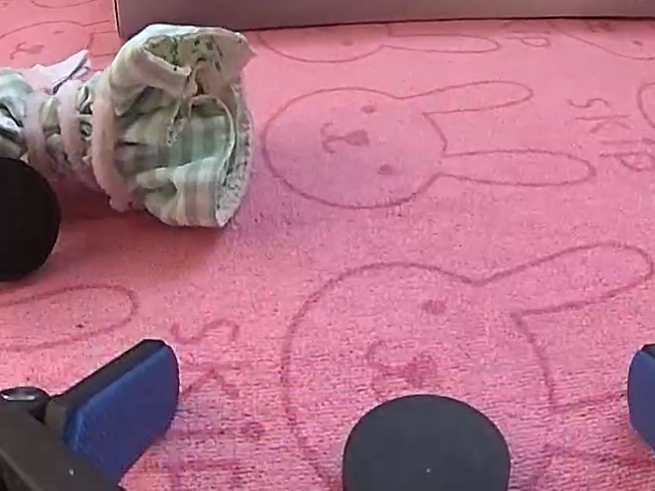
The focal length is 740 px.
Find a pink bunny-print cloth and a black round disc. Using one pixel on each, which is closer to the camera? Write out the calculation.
Pink bunny-print cloth: at (474, 212), depth ≈ 21.8 cm
Black round disc: at (424, 471), depth ≈ 13.4 cm
Depths: 13.4 < 21.8
Closer: black round disc
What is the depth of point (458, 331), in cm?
17.7
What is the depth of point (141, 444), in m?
0.124
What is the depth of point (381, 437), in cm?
14.1
